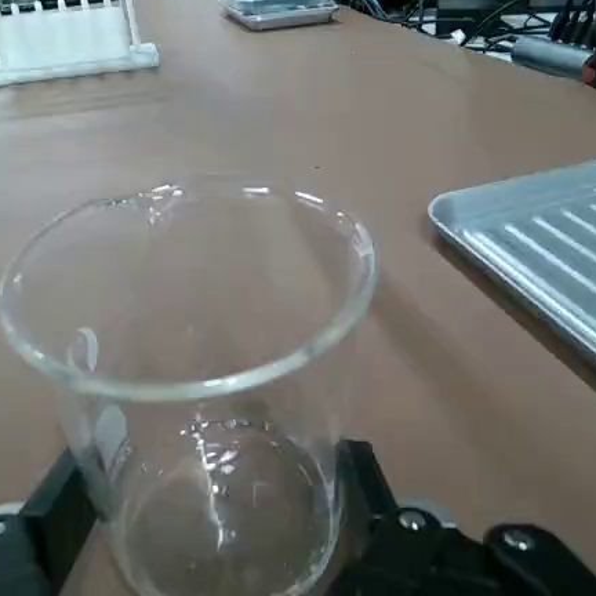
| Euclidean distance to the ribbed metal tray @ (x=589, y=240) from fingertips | 0.234 meters |
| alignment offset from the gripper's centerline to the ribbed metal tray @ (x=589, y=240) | right by 0.186 meters / up by 0.054 meters |
